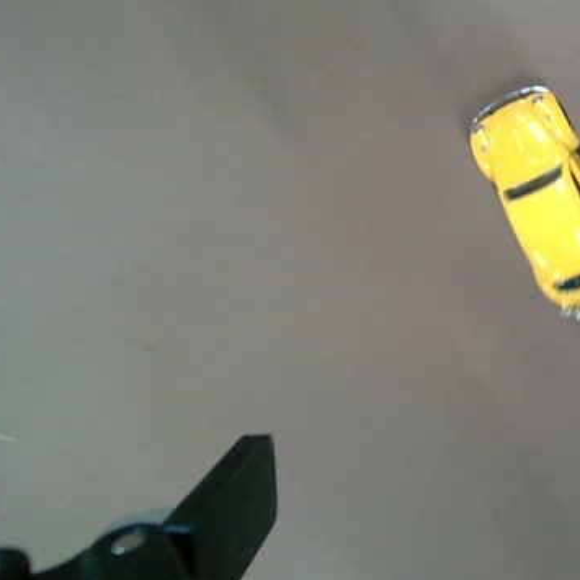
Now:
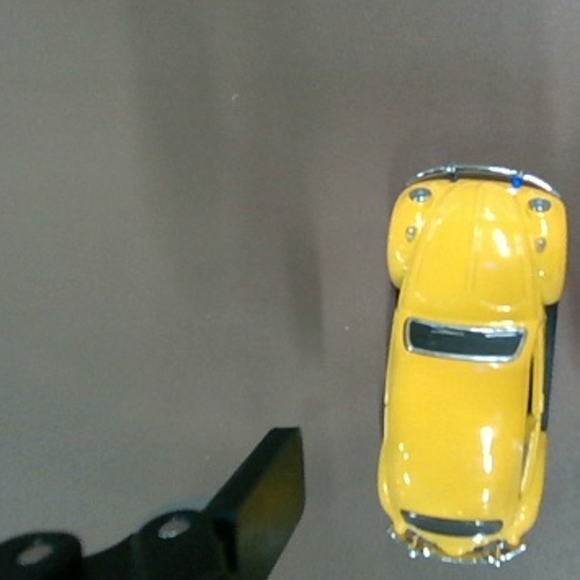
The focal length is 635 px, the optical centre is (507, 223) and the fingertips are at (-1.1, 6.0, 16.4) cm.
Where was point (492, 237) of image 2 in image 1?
[523, 129]
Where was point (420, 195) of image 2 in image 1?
[479, 129]
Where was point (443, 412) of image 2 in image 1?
[543, 222]
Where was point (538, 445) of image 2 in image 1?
out of view
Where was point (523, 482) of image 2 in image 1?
out of view
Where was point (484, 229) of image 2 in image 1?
[517, 128]
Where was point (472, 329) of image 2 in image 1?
[535, 178]
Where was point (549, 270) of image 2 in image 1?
[560, 129]
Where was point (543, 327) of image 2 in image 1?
[573, 160]
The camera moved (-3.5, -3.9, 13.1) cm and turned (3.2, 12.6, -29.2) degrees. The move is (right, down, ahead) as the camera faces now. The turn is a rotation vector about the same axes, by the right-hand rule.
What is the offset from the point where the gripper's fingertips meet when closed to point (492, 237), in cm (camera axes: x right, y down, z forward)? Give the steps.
In image 1: (523, 129)
Lens distortion: small
Without the rotation = (523, 129) rotated by (-3.2, -12.6, 29.2) degrees = (424, 148)
Shift in y = 148 − 237 = -89 px
Pixels from centre = 148 − 223 = -75 px
Depth = (focal length × move down − pixels from centre × move ahead) / shift = (635 × (-3.9) − (-75) × 13.1) / (-89) = (-2476.5 − (-982.5)) / (-89) = -1494 / (-89) = 16.8 cm
Right of the camera = (x − centre x) × depth / focal length = (492 − 507) × 16.8 / 635 = -0.4 cm
Down from the camera = (y − centre y) × depth / focal length = (237 − 223) × 16.8 / 635 = 0.4 cm
From the fingertips = (right, down, depth) − fingertips = (-0.4, 0.4, 16.8) − (-1.1, 6.0, 16.4) = (0.7, -5.6, 0.4) cm
Would the fingertips close on that exact spot? no
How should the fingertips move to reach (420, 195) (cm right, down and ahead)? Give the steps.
In image 1: (479, 129)
Lens distortion: small
Without the rotation = (479, 129) rotated by (-3.2, -12.6, 29.2) degrees = (385, 125)
Shift in y = 125 − 195 = -70 px
Pixels from centre = 125 − 223 = -98 px
Depth = (focal length × move down − pixels from centre × move ahead) / shift = (635 × (-3.9) − (-98) × 13.1) / (-70) = (-2476.5 − (-1283.8)) / (-70) = -1192.7 / (-70) = 17.0 cm
Right of the camera = (x − centre x) × depth / focal length = (420 − 507) × 17.0 / 635 = -2.3 cm
Down from the camera = (y − centre y) × depth / focal length = (195 − 223) × 17.0 / 635 = -0.7 cm
From the fingertips = (right, down, depth) − fingertips = (-2.3, -0.7, 17.0) − (-1.1, 6.0, 16.4) = (-1.2, -6.7, 0.6) cm
Would the fingertips close on that exact spot? no
